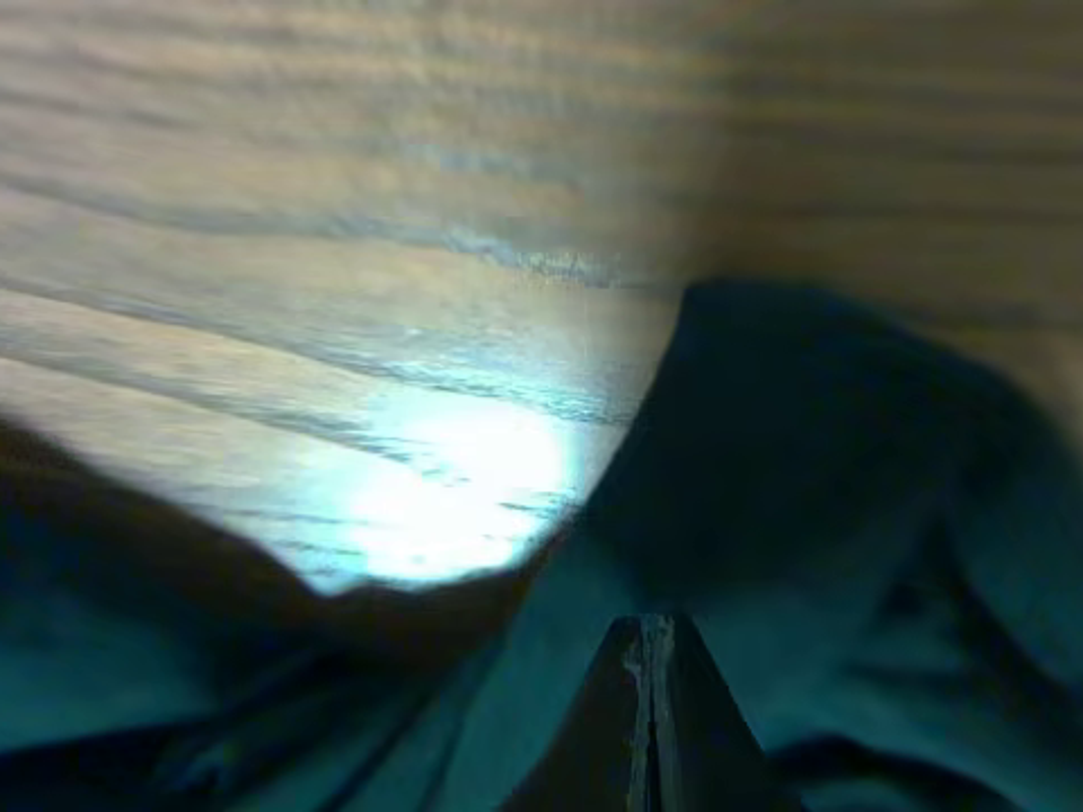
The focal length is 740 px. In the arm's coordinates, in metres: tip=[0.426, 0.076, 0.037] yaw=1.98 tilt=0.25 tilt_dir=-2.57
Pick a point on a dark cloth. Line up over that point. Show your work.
Dark cloth: pixel (844, 506)
Where the gripper would land: (659, 553)
Error right in the image ≈ 0.033 m
Error up in the image ≈ 0.010 m
Image right, in the arm's axes = (cos(yaw), sin(yaw)) = (cos(1.98), sin(1.98)) = (-0.398, 0.917)
Image up, in the arm's axes = (-sin(yaw), cos(yaw)) = (-0.917, -0.398)
Move = error right × image right + error up × image up = 0.033 × (-0.398, 0.917) + 0.010 × (-0.917, -0.398) = (-0.022, 0.026) m
Target = tip + move = (0.426, 0.076) + (-0.022, 0.026) = (0.404, 0.102) m
Length of the move = √((-0.022)² + 0.026²) = 0.034 m
Lined up before moving (within 0.02 m)? 0.034 ≥ 0.02, so no
